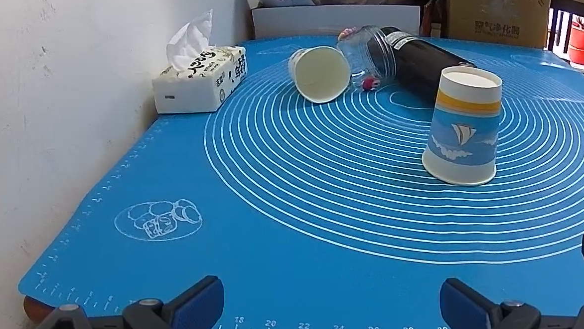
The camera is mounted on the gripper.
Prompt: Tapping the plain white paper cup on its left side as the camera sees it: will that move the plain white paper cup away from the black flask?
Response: no

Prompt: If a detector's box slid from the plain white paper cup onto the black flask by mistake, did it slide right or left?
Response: right

